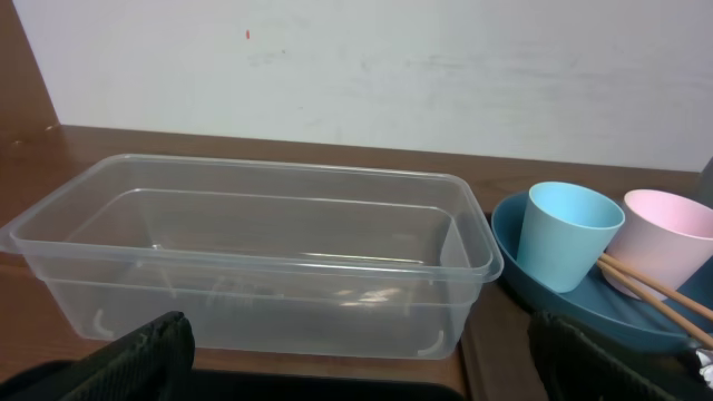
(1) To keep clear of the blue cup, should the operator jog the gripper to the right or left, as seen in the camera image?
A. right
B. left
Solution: B
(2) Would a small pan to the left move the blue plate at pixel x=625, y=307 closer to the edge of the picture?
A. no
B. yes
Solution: B
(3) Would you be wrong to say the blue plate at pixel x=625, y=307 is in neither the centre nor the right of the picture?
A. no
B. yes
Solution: B
